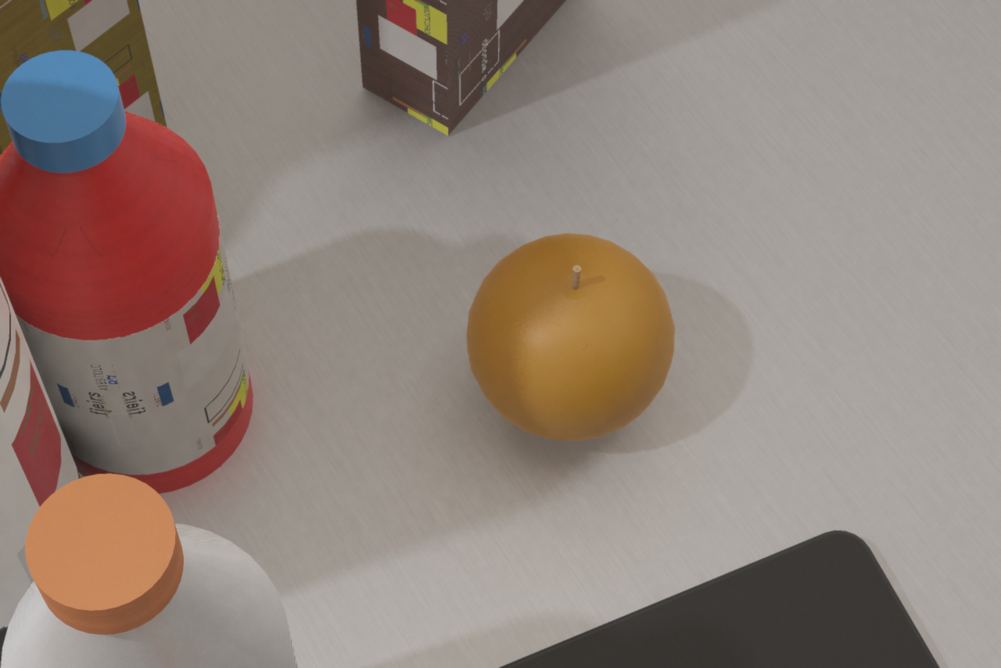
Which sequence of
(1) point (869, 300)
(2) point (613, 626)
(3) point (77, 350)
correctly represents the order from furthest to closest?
(1) point (869, 300) > (2) point (613, 626) > (3) point (77, 350)

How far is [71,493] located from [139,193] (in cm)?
14.0

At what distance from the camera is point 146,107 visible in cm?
65.8

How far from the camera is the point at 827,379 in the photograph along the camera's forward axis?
635mm

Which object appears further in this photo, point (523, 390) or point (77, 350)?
point (523, 390)

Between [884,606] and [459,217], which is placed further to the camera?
[459,217]

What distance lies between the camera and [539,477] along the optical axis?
61.4 cm

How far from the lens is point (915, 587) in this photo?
1.958 ft

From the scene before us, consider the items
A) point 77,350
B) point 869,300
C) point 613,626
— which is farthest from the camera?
point 869,300

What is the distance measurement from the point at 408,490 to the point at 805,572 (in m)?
0.130

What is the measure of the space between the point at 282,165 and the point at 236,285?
53 millimetres

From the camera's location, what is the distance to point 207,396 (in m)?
0.575

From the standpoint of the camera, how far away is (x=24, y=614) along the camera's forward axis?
0.417m

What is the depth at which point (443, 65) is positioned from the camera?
64.9 centimetres

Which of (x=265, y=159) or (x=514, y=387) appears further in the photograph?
(x=265, y=159)

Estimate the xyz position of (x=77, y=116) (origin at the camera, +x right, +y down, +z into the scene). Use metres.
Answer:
(-0.108, -0.056, 0.479)

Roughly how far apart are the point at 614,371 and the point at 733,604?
82mm

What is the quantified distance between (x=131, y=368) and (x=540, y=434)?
13.5cm

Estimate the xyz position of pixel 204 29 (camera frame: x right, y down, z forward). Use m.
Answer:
(-0.112, -0.115, 0.708)

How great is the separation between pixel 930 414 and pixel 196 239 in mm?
259

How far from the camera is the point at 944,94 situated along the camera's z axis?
69.8 centimetres

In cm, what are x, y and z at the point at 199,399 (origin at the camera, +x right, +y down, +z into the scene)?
(-9.2, 2.0, 57.2)

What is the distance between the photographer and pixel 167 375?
0.550 meters
